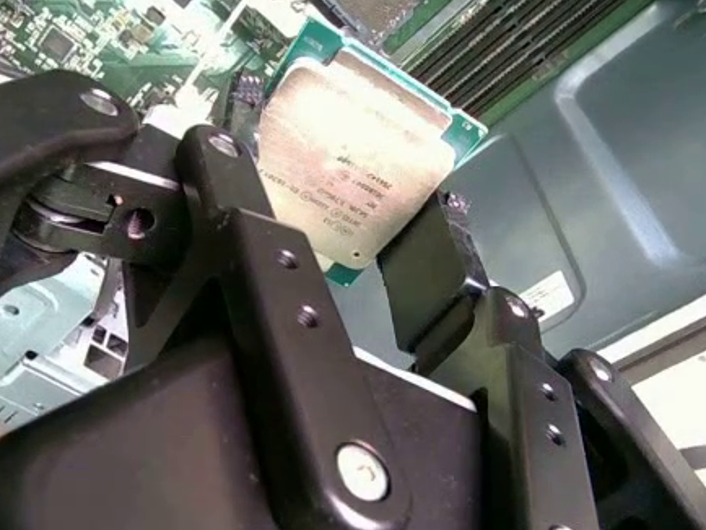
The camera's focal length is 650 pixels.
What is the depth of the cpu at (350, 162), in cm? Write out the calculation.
Physical size ≈ 4.3 cm
Endpoints: (264, 104), (418, 209)
Size in pixels = √((418 − 264)² + (209 − 104)²) = 186 px
Depth = focal length × physical size ÷ size in pixels = 650 × 4.3 ÷ 186 = 15.0 cm
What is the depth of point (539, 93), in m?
0.281
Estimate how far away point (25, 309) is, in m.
0.266
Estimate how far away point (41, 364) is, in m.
0.292
